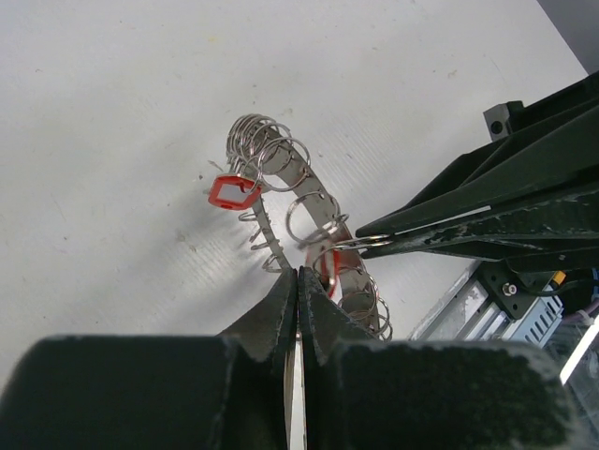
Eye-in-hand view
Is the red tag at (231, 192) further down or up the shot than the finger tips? The red tag at (231, 192) is further up in the shot.
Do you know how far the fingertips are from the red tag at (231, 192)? The gap from the gripper tips to the red tag at (231, 192) is around 52 millimeters.
